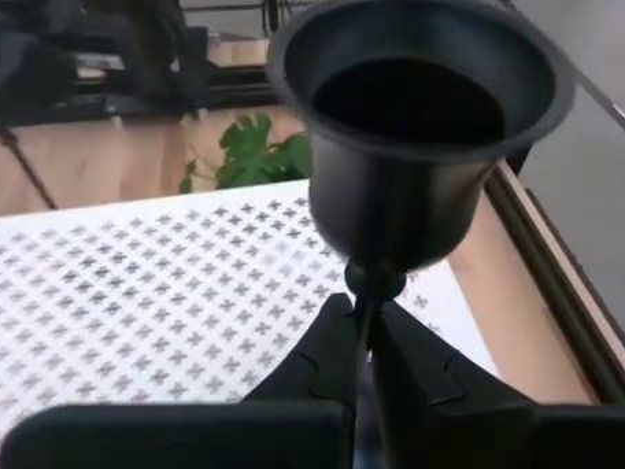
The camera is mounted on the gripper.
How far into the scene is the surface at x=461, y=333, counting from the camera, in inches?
8 in, roughly.
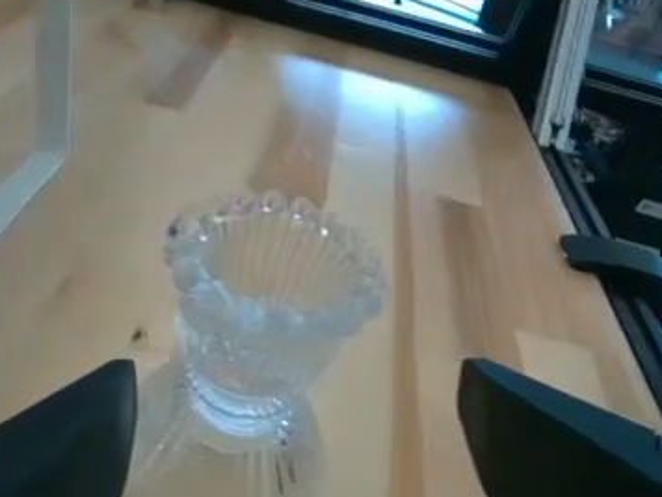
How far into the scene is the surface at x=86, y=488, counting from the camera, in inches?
3 in, roughly.
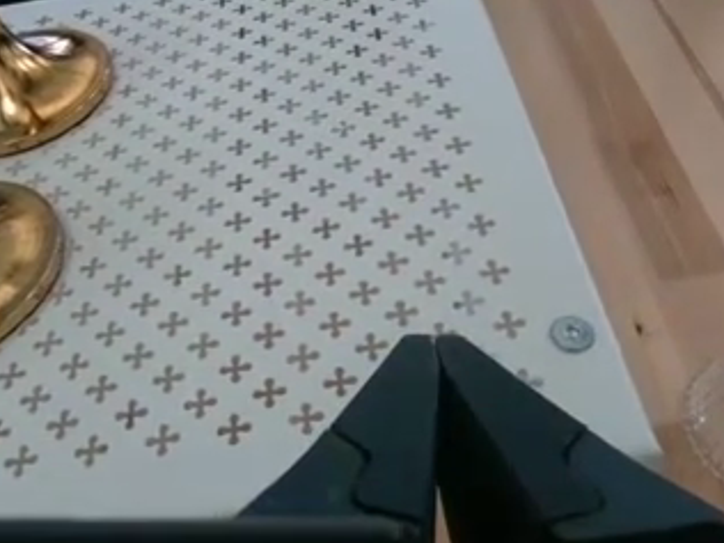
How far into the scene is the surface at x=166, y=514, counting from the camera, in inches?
6 in, roughly.
